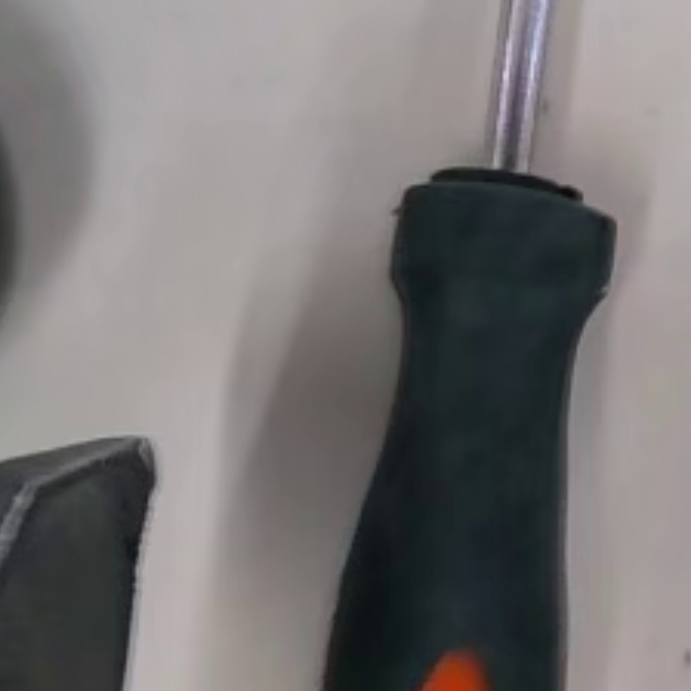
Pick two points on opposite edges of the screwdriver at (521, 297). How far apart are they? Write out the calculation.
Real size ≈ 2.0 cm
Edges: (394, 283), (593, 306)
Size in pixels = √((593 − 394)² + (306 − 283)²) = 200 px
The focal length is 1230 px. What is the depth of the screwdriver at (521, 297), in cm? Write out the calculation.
Depth = focal length × real size ÷ size in pixels = 1230 × 2.0 ÷ 200 = 12.3 cm
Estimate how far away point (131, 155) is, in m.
0.133
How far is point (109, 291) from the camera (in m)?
0.134
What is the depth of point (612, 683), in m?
0.138
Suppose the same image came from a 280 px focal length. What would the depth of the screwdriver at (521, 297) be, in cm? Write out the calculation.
Depth = focal length × real size ÷ size in pixels = 280 × 2.0 ÷ 200 = 2.8 cm
